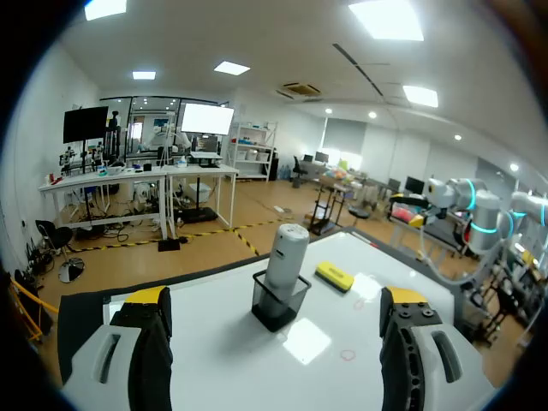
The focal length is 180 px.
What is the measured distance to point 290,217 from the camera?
116.93 inches

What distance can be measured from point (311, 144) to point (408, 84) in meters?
4.41

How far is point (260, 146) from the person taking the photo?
465.2 cm

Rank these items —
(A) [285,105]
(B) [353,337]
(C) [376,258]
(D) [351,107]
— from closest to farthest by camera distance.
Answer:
(B) [353,337] → (C) [376,258] → (D) [351,107] → (A) [285,105]

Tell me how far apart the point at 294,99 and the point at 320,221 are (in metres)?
3.91

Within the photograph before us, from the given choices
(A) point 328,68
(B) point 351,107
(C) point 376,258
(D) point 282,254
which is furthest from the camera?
(B) point 351,107

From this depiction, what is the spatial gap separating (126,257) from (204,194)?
1.75 meters

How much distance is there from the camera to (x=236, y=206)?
2.96m

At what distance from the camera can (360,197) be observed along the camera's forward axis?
3777 millimetres

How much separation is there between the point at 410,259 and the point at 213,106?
7.587ft

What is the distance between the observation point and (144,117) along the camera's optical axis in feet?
13.04

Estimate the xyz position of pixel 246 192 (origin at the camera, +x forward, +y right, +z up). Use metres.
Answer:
(3.824, -0.683, 0.415)

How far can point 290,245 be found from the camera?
242 millimetres

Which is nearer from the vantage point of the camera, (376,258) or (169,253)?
(376,258)

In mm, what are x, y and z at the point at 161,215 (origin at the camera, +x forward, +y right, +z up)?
(1571, -1186, -37)

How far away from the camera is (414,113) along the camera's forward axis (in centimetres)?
247.5

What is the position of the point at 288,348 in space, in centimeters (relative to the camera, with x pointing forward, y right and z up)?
(25.7, 1.9, -24.4)

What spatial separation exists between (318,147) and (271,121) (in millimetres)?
2112

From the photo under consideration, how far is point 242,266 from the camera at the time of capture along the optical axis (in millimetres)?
456

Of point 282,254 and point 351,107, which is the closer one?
point 282,254

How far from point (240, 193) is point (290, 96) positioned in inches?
119.48

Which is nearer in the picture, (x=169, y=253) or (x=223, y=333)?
(x=223, y=333)

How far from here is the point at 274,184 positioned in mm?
5025
